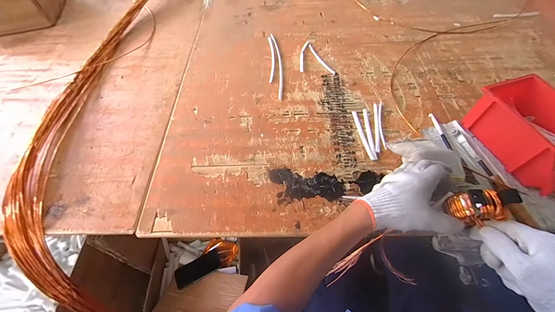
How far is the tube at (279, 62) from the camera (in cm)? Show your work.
Edge pixels: (272, 33), (281, 100)
Actual size parallel to the image plane ≈ 21.9 cm
Apparent size = √((281 − 272)² + (100 − 33)²) = 68 px
Focal length ≈ 250 px
Distance = focal length × actual size / apparent size = 250 × 21.9 / 68 = 80.5 cm
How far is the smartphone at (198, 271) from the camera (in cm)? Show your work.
Edge pixels: (175, 281), (219, 256)
Actual size parallel to the image plane ≈ 18.8 cm
Apparent size = √((219 − 175)² + (281 − 256)²) = 51 px
Distance = focal length × actual size / apparent size = 250 × 18.8 / 51 = 92.2 cm
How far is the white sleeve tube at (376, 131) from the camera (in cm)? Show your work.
Edge pixels: (375, 103), (377, 152)
Actual size parallel to the image plane ≈ 13.0 cm
Apparent size = √((377 − 375)² + (152 − 103)²) = 49 px
Distance = focal length × actual size / apparent size = 250 × 13.0 / 49 = 66.3 cm
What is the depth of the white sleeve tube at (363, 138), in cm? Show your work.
Edge pixels: (352, 111), (374, 160)
Actual size parallel to the image plane ≈ 13.9 cm
Apparent size = √((374 − 352)² + (160 − 111)²) = 54 px
Distance = focal length × actual size / apparent size = 250 × 13.9 / 54 = 64.4 cm
